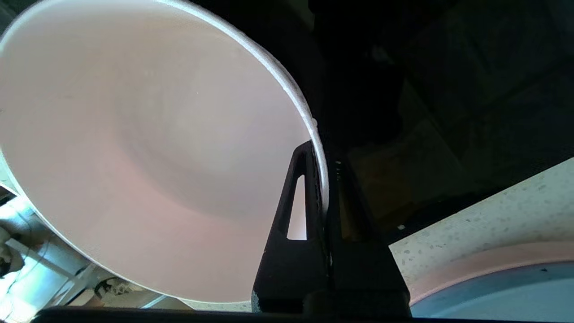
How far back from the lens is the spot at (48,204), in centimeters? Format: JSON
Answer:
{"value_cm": 15.6}
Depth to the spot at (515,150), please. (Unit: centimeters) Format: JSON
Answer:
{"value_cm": 13.6}
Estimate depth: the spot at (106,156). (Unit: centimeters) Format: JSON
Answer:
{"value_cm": 17.8}
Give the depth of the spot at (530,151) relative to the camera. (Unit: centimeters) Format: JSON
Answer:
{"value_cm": 13.6}
